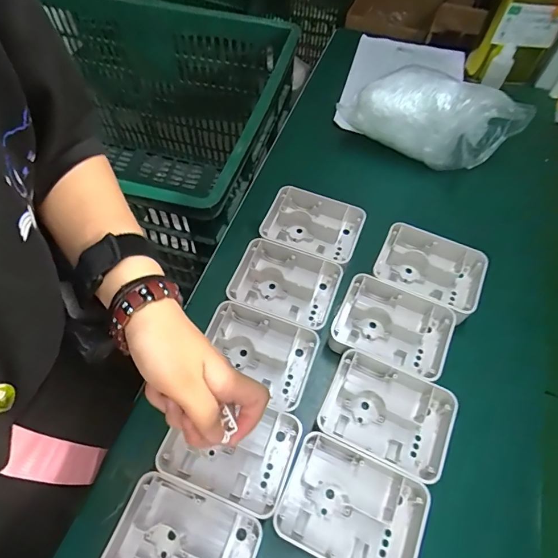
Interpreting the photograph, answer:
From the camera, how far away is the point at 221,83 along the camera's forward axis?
33.96 inches

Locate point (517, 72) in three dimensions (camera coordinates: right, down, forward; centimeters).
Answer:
(39.5, -34.2, 66.6)

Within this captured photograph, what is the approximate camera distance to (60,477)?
0.33 m

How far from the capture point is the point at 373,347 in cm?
48.9

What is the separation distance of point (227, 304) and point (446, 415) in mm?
270

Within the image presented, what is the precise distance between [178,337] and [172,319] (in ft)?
0.05

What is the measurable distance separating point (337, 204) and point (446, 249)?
154mm

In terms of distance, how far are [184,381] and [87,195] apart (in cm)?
15.5

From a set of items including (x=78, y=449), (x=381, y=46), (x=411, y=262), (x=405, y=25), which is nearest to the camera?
(x=78, y=449)

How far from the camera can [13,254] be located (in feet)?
0.64

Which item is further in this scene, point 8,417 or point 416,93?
point 416,93

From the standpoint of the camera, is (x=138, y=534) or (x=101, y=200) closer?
(x=101, y=200)

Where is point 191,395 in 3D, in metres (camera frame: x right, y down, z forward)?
(-0.053, 0.070, 0.240)

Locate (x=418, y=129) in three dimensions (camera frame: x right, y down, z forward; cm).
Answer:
(19.4, -20.9, 56.0)

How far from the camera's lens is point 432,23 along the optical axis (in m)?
1.27

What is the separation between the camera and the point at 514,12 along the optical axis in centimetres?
57.4

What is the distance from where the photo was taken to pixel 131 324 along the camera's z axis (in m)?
0.25

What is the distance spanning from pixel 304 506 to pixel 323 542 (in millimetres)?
34

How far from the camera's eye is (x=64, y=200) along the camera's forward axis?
277mm

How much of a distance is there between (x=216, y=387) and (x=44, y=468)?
17.1cm

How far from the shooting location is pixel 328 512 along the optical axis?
404 millimetres

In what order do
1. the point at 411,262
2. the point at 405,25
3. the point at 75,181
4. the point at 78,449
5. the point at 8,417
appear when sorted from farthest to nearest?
the point at 405,25 > the point at 411,262 > the point at 78,449 > the point at 75,181 > the point at 8,417

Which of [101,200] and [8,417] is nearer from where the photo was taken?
[8,417]
